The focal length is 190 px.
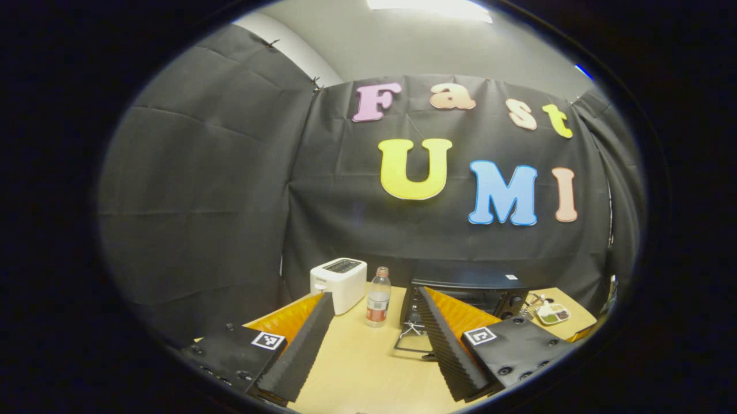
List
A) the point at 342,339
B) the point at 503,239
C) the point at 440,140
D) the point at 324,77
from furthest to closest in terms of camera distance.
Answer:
the point at 324,77
the point at 440,140
the point at 503,239
the point at 342,339

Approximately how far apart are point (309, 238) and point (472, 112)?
115.2cm

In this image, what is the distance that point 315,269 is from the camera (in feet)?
1.804

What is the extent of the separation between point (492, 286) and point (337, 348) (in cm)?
43.6

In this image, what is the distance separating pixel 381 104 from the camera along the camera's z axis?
0.902 m

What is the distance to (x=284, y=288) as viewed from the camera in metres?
0.941

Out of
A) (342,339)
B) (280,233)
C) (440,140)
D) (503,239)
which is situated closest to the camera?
(342,339)

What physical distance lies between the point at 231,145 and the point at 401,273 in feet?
3.382

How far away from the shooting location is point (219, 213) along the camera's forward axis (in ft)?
1.875

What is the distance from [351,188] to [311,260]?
0.494m

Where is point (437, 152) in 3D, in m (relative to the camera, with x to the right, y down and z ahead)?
(0.311, -0.303, 0.757)

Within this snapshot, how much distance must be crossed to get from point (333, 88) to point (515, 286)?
1541 mm

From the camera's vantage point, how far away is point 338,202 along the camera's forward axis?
2.912 ft

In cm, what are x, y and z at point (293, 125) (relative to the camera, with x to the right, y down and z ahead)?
(-45.4, -59.0, 92.7)

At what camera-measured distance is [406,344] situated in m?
0.369

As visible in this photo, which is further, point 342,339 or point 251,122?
point 251,122

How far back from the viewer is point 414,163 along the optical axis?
0.802 meters

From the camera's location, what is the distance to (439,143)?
758 millimetres

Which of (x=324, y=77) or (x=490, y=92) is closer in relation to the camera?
(x=490, y=92)

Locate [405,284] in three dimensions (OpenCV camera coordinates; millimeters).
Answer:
(168, 396, 797)

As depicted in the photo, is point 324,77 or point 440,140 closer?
point 440,140

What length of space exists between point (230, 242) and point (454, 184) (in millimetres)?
1010

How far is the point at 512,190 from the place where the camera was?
0.642m
